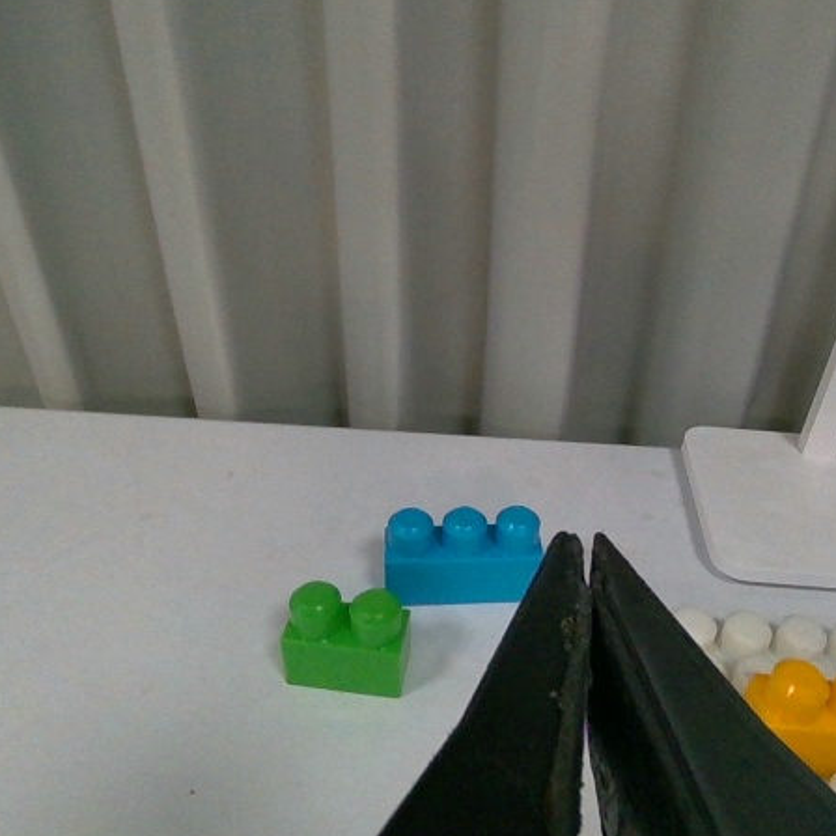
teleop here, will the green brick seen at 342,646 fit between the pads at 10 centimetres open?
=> yes
